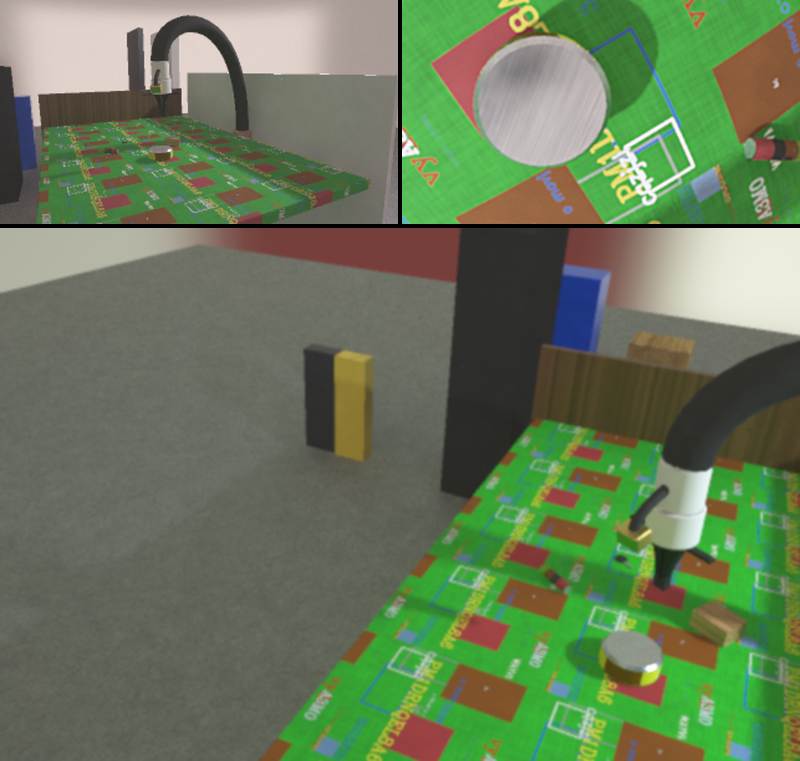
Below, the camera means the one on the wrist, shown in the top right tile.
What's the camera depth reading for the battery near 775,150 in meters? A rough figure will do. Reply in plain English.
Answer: Estimated at 0.27 m.
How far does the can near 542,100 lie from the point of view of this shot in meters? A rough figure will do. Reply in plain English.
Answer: I'd estimate 0.21 m.
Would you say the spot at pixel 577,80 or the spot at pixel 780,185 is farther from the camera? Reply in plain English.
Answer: The spot at pixel 780,185 sits farther back.
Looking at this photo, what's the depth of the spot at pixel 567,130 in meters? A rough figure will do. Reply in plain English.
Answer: 0.22 m, roughly.
